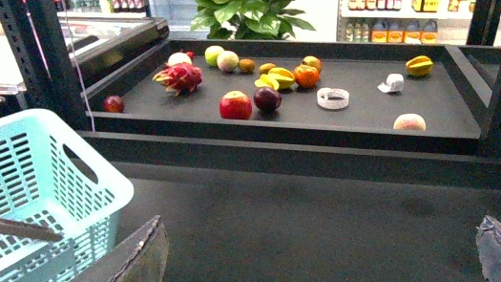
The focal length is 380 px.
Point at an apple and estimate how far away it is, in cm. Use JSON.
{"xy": [235, 104], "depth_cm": 107.2}
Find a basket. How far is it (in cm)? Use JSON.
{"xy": [41, 176], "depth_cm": 63.1}
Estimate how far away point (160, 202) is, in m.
0.80
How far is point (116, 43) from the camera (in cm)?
132.2
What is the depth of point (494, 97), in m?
0.77
